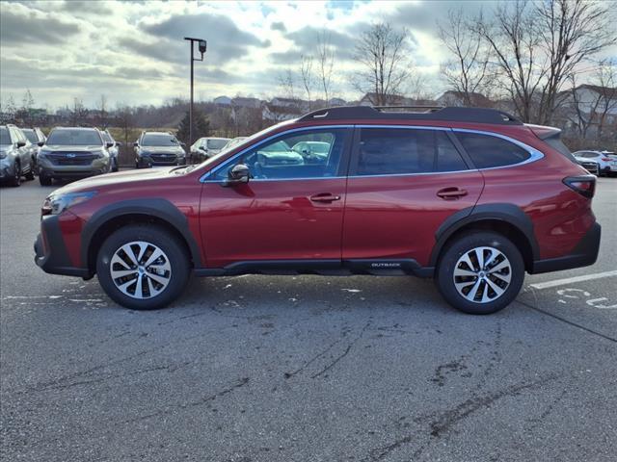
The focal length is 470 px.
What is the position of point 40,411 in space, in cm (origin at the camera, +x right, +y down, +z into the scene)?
(-157, 106, 276)

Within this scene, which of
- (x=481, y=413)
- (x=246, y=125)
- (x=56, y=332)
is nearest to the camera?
(x=481, y=413)

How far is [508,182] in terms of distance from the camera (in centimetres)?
414

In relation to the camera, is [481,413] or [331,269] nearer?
[481,413]

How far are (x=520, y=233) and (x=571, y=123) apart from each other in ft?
194

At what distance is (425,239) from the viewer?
4.16m

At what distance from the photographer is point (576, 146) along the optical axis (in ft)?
135

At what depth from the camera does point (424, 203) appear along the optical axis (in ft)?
13.4

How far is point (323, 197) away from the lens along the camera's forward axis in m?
4.09

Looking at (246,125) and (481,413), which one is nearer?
(481,413)

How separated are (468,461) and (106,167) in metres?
14.4

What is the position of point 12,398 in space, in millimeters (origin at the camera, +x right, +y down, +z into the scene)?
(-1813, 1029, 2883)

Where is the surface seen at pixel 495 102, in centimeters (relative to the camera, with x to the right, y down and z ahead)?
(1421, -980, 3591)

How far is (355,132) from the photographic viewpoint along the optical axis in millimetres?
4234

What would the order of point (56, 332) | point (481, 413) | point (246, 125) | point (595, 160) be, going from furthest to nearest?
point (246, 125) > point (595, 160) > point (56, 332) > point (481, 413)

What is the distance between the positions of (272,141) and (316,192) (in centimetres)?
64

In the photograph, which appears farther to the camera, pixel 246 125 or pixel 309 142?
pixel 246 125

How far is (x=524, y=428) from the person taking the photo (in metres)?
2.62

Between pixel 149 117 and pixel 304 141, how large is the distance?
4712 cm

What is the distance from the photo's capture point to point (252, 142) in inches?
167

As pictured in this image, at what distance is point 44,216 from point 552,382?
4.33m

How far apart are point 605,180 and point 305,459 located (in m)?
25.4

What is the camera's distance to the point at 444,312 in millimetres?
4359
